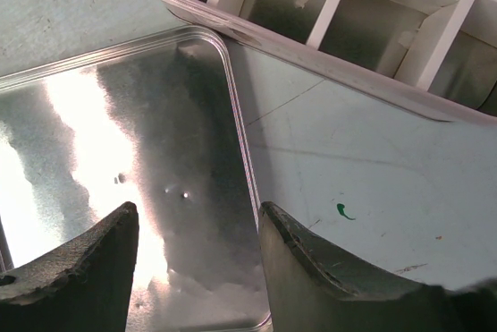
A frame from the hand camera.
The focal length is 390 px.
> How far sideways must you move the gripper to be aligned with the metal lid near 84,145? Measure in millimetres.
left by 70
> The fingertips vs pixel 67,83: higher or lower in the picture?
lower
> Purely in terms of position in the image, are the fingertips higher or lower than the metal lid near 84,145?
lower
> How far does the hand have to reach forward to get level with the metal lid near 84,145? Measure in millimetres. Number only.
79
